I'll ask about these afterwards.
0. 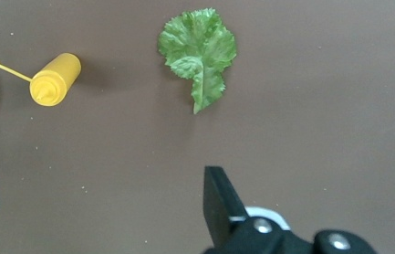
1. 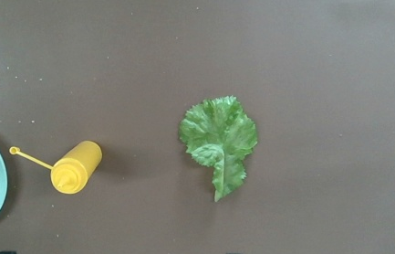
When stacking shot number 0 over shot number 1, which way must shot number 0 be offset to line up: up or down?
Down
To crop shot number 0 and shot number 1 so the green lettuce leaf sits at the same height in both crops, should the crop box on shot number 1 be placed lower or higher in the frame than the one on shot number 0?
Lower
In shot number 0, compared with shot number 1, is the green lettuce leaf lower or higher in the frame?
Higher
